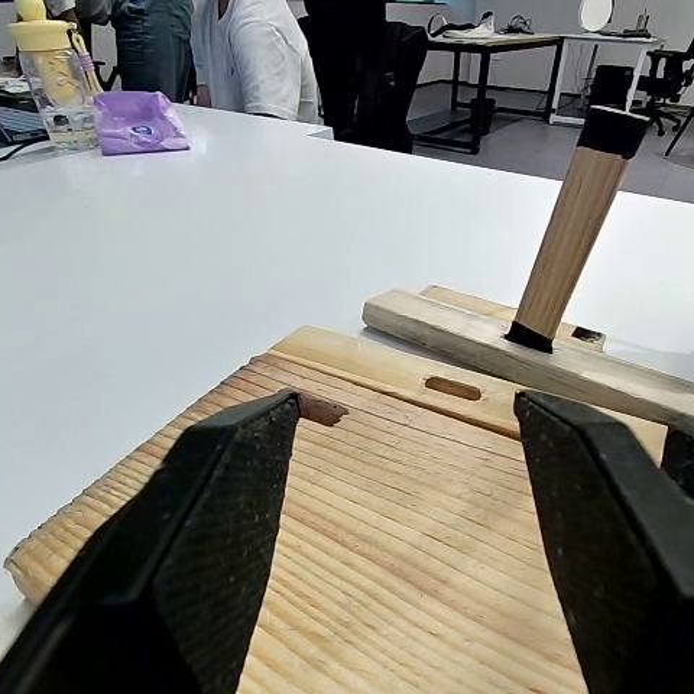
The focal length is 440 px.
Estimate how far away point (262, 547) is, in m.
0.079
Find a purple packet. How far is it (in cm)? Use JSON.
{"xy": [140, 122], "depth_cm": 63.4}
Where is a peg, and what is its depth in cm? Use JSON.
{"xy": [570, 233], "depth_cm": 22.6}
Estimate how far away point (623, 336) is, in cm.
31.5
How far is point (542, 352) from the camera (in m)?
0.259
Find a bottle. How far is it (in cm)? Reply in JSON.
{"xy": [57, 87], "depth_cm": 60.1}
